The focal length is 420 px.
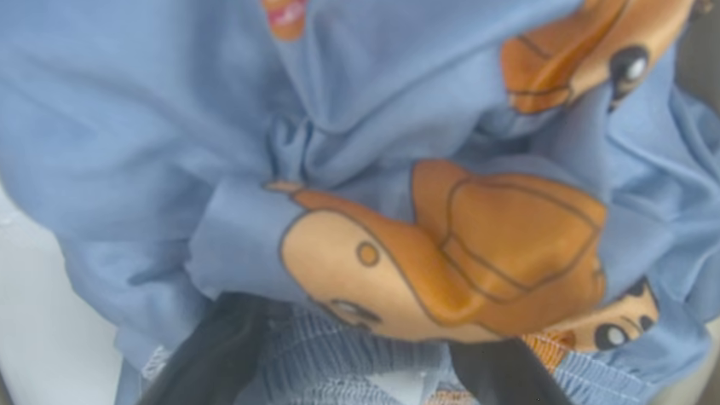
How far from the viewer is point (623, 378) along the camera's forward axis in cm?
10.9

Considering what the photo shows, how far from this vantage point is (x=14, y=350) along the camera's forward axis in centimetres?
16.8

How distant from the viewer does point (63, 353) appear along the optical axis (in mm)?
168

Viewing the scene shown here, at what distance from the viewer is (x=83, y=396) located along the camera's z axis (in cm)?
16.6

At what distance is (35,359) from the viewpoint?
0.168 metres

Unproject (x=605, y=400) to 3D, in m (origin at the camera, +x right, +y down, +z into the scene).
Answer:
(0.068, 0.055, 0.112)

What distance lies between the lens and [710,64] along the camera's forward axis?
0.361ft

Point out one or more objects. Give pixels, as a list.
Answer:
- clothes (166, 93)

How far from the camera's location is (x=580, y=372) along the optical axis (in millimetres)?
109

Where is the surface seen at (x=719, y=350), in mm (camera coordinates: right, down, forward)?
(110, 45, 121)

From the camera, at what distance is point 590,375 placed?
0.109 metres
